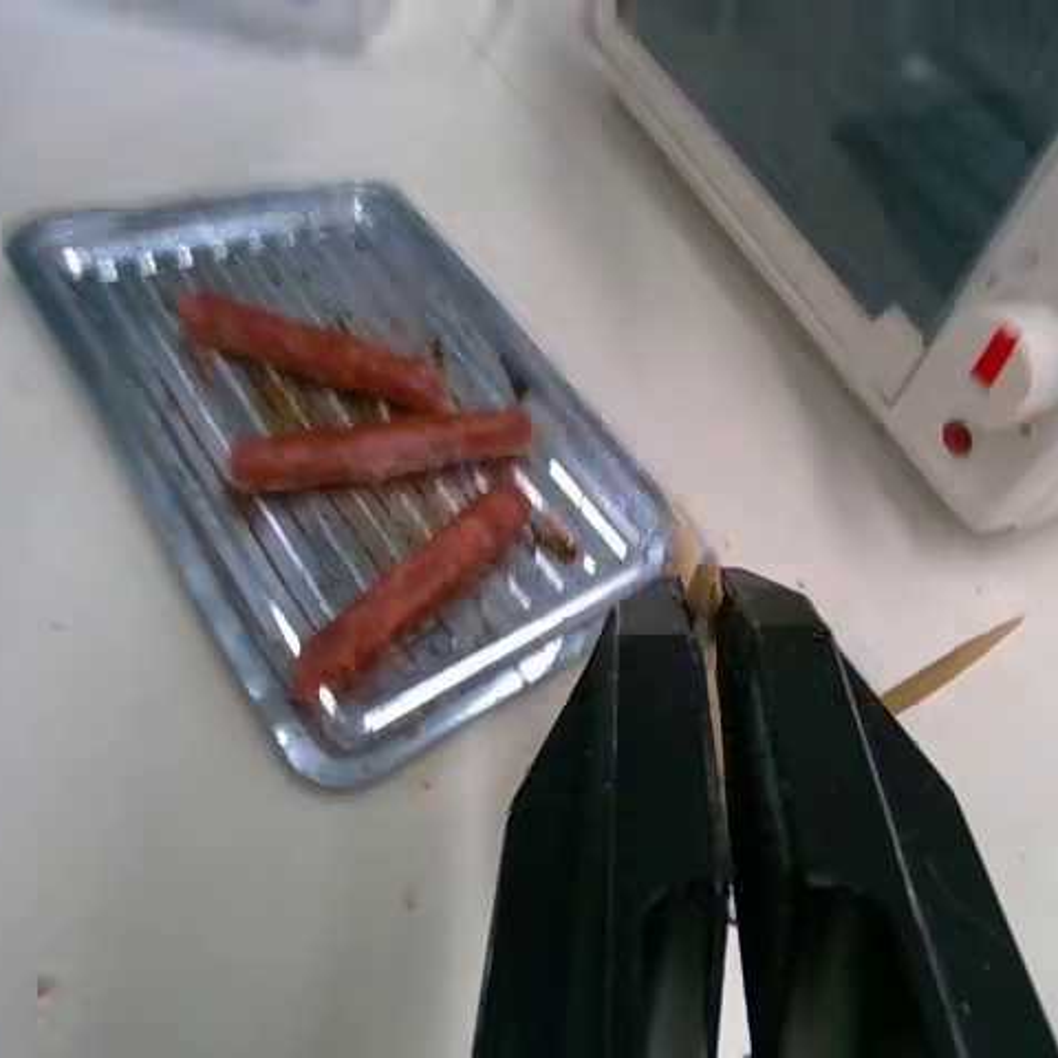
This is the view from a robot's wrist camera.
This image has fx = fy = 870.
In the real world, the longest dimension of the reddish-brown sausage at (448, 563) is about 3.6 inches.
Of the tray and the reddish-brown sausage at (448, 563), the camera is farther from the tray.
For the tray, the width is 5.7 inches.
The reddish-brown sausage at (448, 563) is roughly 0.7 inches across.
